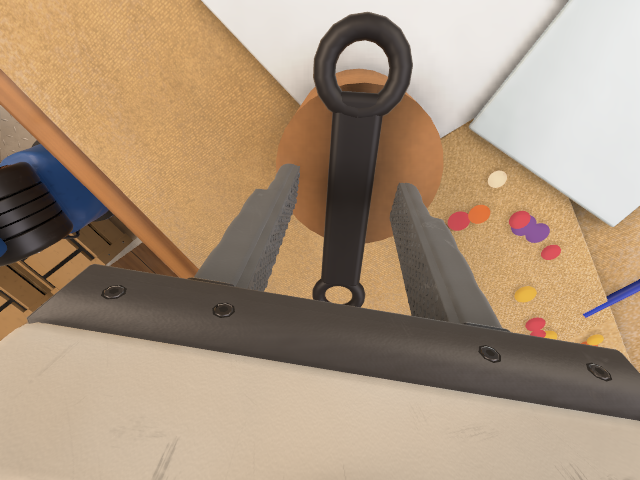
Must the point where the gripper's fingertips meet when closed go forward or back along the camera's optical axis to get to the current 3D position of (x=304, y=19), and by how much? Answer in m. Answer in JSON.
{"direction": "forward", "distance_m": 0.060}

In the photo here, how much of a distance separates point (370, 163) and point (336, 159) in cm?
2.0

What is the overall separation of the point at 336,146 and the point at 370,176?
0.027 metres

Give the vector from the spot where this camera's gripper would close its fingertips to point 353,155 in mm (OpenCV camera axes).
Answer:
(3, -19, -12)

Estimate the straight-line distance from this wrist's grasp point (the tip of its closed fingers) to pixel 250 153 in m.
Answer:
0.160

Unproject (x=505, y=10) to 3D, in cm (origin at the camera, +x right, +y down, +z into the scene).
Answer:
(14.0, -17.3, 25.4)

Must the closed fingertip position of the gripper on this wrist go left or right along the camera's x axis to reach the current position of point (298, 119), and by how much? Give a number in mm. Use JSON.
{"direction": "left", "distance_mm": 29}

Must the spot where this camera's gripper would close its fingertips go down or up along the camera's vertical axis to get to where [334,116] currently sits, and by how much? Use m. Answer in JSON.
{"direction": "up", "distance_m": 0.039}

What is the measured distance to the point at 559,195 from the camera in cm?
32.0

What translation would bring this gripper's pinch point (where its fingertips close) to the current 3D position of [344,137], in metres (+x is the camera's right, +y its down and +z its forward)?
(-0.002, -0.028, -0.017)

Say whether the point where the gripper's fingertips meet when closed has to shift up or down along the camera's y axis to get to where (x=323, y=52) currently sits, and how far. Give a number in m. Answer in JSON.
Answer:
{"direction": "up", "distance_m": 0.065}

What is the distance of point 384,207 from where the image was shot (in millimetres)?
235

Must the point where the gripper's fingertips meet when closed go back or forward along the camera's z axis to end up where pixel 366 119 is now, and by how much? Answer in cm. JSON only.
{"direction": "back", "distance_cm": 2.2}

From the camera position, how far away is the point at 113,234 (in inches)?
37.08

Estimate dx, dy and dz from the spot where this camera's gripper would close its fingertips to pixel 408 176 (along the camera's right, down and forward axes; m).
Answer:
(0.043, -0.013, 0.017)

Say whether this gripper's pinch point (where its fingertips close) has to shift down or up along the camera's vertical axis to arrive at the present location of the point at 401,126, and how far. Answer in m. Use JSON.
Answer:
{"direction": "up", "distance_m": 0.040}

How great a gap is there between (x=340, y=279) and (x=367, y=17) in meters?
0.155

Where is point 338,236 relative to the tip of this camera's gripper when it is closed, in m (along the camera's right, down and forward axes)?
(-0.004, 0.027, 0.015)

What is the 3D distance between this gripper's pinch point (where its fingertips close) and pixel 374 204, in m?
0.037

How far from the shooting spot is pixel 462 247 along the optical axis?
1.170 feet
